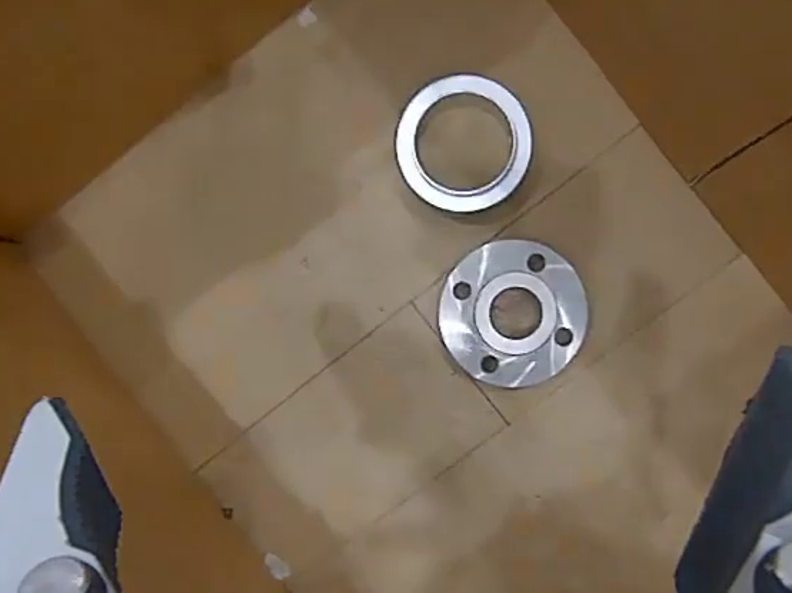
(1) Find the distance between the silver flanged metal hub located at (519, 267) and the camera.
Solution: About 27 cm.
(2) How wide do my fingers need to spread to hold the silver flanged metal hub located at (519, 267)?
Solution: About 6 cm.
